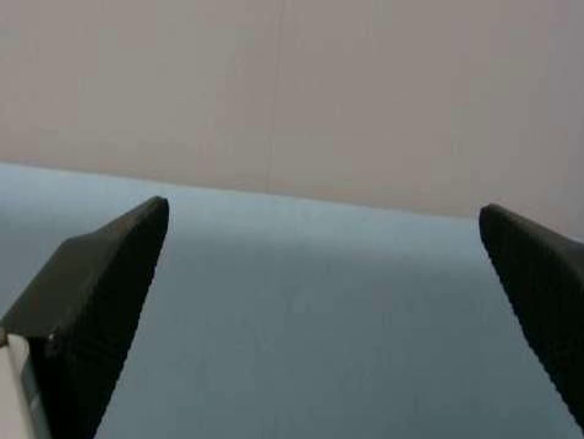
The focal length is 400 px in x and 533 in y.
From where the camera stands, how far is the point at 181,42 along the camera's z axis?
572mm

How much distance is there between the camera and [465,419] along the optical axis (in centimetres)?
63.2

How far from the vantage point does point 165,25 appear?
56.1cm

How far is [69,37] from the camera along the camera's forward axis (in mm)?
543

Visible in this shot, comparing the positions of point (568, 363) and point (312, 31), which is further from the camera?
point (312, 31)

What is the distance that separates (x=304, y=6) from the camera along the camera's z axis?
585 mm

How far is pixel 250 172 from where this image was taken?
25.26 inches

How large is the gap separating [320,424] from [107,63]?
0.505 m

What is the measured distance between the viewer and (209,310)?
54.9 centimetres

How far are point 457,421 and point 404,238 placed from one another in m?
0.242

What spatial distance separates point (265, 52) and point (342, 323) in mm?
322

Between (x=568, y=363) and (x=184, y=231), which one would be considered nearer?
(x=568, y=363)

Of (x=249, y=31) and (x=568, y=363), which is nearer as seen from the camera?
(x=568, y=363)

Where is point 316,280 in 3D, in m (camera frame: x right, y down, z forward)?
(0.035, 0.064, 0.566)

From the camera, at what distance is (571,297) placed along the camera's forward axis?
0.305 feet

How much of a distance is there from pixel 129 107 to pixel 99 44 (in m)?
0.073

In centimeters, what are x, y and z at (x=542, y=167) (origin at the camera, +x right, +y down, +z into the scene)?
(44.4, -6.9, 69.9)

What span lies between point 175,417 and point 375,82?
48.5 cm

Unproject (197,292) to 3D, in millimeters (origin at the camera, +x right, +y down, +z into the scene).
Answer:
(-129, 74, 542)

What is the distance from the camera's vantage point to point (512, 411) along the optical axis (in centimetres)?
64.0

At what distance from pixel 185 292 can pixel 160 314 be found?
4.1cm
